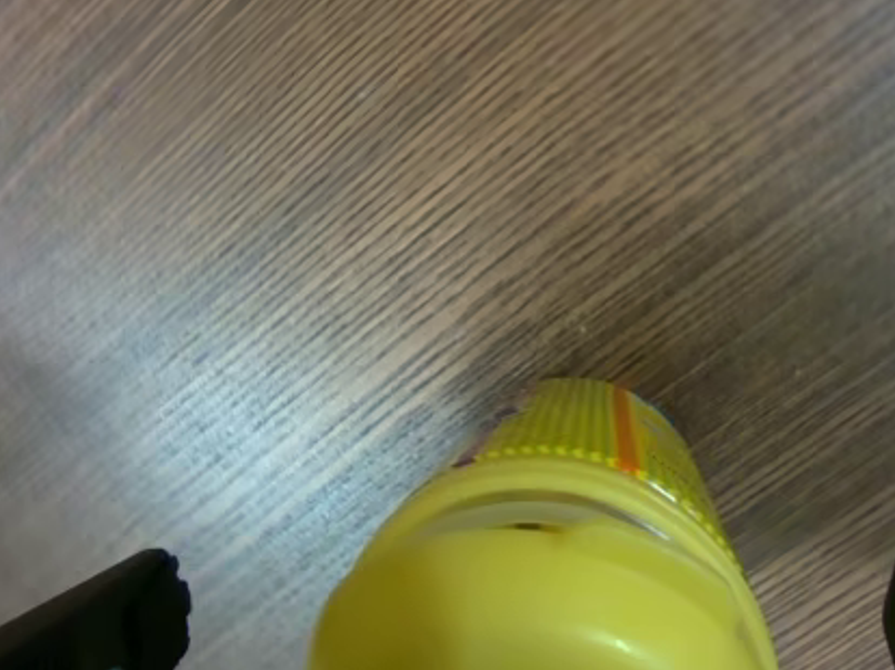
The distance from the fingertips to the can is 2.6 centimeters.
